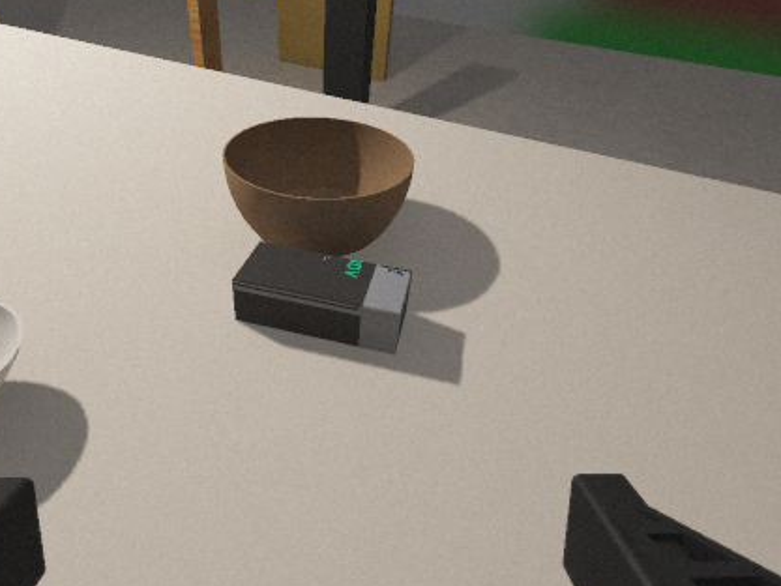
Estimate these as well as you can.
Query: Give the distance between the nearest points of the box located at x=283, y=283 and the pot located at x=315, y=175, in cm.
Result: Approx. 1.8 centimeters
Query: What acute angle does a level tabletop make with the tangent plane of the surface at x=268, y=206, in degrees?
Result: Approx. 84°
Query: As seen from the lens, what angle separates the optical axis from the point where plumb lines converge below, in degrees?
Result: Approx. 51°
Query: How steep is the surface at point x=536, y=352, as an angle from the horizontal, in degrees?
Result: Approx. 0°
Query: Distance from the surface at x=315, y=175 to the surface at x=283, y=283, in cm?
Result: Approx. 18.3 centimeters
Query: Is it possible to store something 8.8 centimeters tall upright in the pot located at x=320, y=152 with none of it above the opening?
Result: No
